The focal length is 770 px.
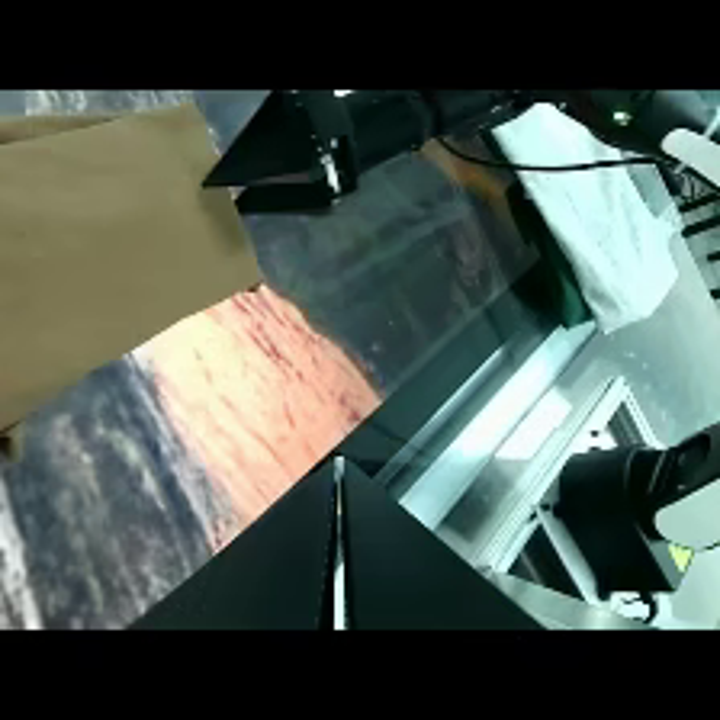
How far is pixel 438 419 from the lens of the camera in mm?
698

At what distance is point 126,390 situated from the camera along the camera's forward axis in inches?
19.87

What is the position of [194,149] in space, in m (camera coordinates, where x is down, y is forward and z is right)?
(-0.158, 0.546, -0.100)

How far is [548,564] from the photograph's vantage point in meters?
0.724

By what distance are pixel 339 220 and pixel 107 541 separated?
33.5cm

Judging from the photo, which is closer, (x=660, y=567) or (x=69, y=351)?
(x=69, y=351)

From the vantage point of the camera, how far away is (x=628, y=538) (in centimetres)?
70.0

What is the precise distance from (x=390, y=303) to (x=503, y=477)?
0.647ft

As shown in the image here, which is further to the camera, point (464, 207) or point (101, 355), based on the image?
point (464, 207)

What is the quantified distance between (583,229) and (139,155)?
1.591 feet

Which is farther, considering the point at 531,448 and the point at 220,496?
the point at 531,448

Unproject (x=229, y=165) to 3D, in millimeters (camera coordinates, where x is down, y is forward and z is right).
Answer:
(-133, 497, -68)

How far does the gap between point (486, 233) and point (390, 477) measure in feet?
0.994

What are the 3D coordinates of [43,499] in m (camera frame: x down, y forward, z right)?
(0.075, 0.455, -0.172)

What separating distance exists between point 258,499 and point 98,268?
0.195 metres

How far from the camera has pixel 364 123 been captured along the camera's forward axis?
472 mm

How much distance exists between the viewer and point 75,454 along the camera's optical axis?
1.553 feet

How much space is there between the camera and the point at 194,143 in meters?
0.546

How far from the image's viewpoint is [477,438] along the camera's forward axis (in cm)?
71.4

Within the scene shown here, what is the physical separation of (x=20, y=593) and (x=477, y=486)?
0.405m

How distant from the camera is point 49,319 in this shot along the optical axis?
1.557 feet
